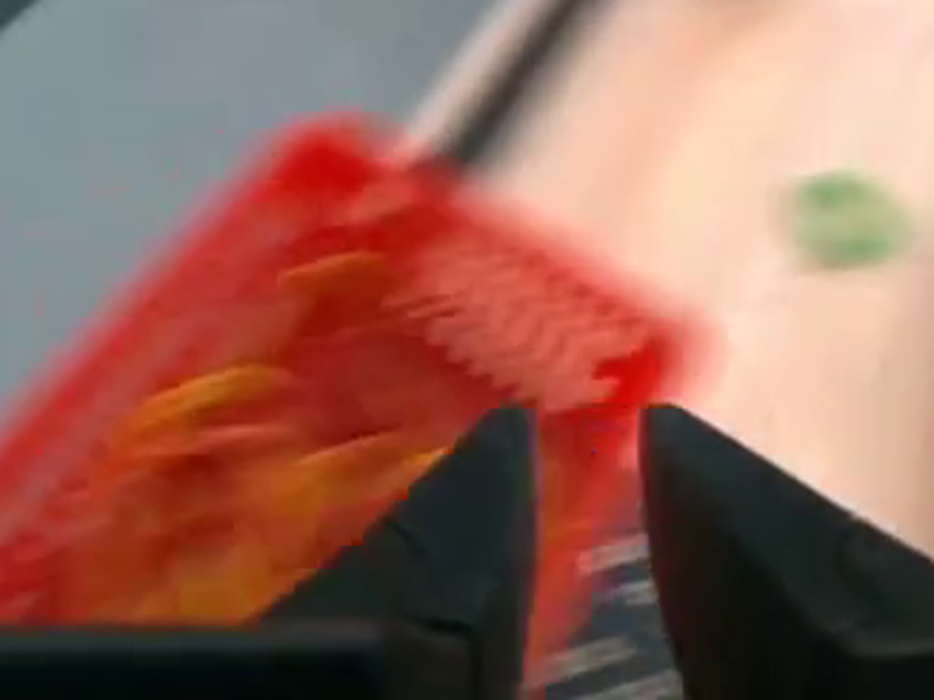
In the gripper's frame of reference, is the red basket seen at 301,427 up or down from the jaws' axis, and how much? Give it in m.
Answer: 0.056m down
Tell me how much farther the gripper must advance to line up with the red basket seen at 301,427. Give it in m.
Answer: 0.111m
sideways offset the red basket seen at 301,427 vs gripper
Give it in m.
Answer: 0.062m to the left
